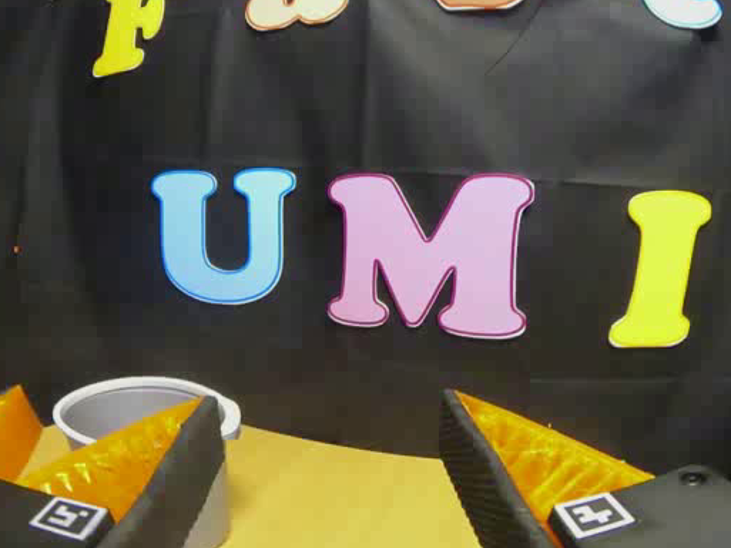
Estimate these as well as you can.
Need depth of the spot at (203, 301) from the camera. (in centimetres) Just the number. 135.7
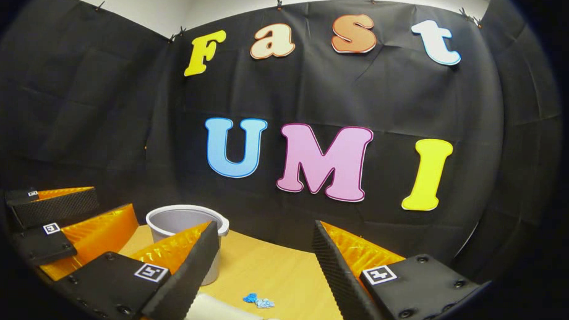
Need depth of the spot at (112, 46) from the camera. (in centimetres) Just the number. 94.0
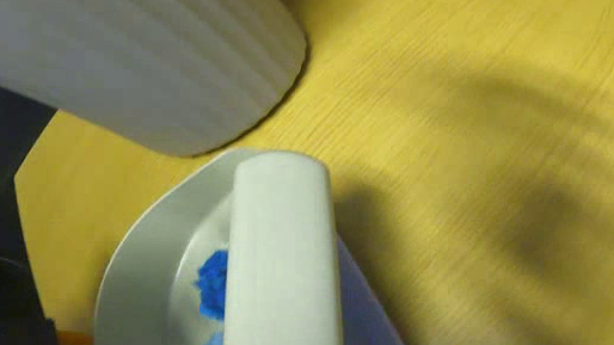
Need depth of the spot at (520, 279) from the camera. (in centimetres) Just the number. 18.8
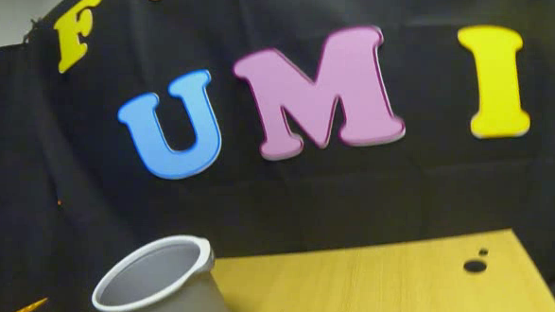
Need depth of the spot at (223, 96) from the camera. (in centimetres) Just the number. 55.2
